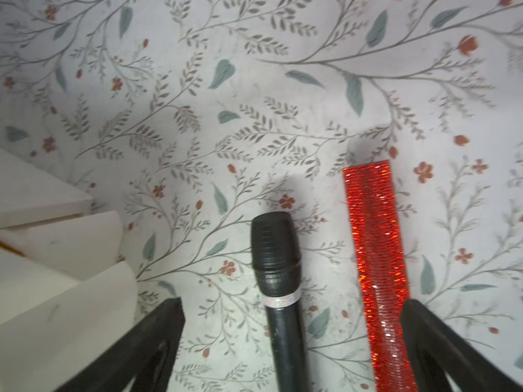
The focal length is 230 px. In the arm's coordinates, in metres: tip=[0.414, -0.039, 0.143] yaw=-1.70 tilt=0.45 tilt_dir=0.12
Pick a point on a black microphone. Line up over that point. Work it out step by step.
Black microphone: pixel (275, 253)
Where the gripper would land: (308, 235)
Error right in the picture: about -0.026 m
Error up in the picture: about -0.005 m
Picture right, in the arm's axes = (cos(yaw), sin(yaw)) = (cos(-1.70), sin(-1.70)) = (-0.129, -0.992)
Picture up, in the arm's axes = (-sin(yaw), cos(yaw)) = (0.992, -0.129)
Move = error right * picture right + error up * picture up = -0.026 * (-0.129, -0.992) + (-0.005) * (0.992, -0.129) = (-0.002, 0.026) m
New position = tip + move = (0.414, -0.039) + (-0.002, 0.026) = (0.412, -0.013) m
Length of the move = sqrt((-0.002)^2 + 0.026^2) = 0.026 m
Lined up before the move (within 0.02 m)? 0.026 >= 0.02, so no
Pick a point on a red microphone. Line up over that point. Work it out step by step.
Red microphone: pixel (374, 231)
Where the gripper would land: (308, 235)
Error right in the picture: about 0.055 m
Error up in the picture: about 0.012 m
Picture right, in the arm's axes = (cos(yaw), sin(yaw)) = (cos(-1.70), sin(-1.70)) = (-0.129, -0.992)
Picture up, in the arm's axes = (-sin(yaw), cos(yaw)) = (0.992, -0.129)
Move = error right * picture right + error up * picture up = 0.055 * (-0.129, -0.992) + 0.012 * (0.992, -0.129) = (0.005, -0.056) m
New position = tip + move = (0.414, -0.039) + (0.005, -0.056) = (0.419, -0.095) m
Length of the move = sqrt(0.005^2 + (-0.056)^2) = 0.056 m
Lined up before the move (within 0.02 m)? 0.056 >= 0.02, so no
